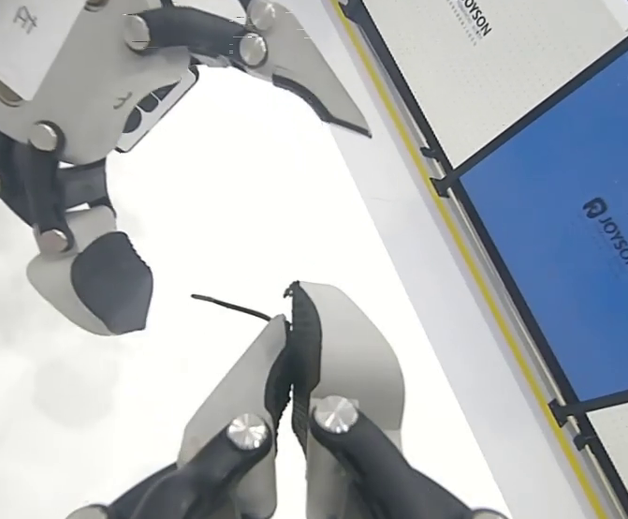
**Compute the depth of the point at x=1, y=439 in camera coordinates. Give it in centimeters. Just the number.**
21.7

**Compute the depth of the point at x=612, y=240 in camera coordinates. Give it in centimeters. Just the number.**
194.7

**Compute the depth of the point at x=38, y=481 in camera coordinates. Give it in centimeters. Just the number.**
21.7

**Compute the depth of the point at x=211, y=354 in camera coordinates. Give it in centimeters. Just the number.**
33.7

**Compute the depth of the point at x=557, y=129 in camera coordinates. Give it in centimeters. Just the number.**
210.8

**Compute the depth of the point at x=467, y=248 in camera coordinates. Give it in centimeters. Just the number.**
225.1

